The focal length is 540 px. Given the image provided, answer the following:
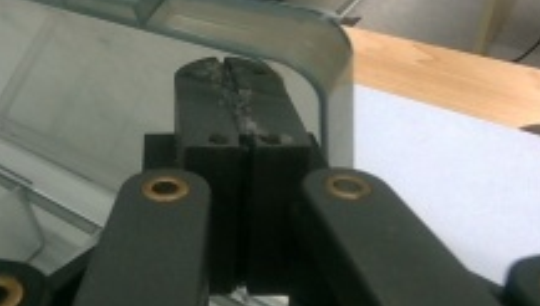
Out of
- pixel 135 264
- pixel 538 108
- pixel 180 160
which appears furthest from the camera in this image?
pixel 538 108

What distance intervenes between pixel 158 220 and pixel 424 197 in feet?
0.768

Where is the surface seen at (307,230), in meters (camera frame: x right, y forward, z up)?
(0.005, 0.077, -0.011)

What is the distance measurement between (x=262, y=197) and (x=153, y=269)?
0.093 ft

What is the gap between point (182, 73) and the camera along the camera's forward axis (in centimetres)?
10.8

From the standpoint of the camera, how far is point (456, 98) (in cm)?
38.0

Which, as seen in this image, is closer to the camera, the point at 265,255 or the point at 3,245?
the point at 265,255

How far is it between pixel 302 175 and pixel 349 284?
2.4 cm

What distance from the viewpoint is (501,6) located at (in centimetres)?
158.8

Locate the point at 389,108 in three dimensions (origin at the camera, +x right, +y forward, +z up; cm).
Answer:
(7.0, 33.8, 2.7)

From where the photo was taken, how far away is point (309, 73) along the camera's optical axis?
0.095 meters

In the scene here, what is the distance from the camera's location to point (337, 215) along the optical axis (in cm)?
7.4

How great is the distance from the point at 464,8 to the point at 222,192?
1941 millimetres

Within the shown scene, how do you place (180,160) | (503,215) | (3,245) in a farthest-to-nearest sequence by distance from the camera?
(503,215) > (3,245) > (180,160)

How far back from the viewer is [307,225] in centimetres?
7.7

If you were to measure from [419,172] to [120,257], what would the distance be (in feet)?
0.833

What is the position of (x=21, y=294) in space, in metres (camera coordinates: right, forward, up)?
(-0.028, 0.057, -0.016)

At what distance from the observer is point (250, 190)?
0.280ft

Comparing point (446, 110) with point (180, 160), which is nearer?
point (180, 160)

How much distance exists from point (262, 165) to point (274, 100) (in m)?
0.019

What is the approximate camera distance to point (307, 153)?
3.36 inches

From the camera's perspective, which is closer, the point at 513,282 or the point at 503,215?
the point at 513,282

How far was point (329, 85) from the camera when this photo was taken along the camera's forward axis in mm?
96
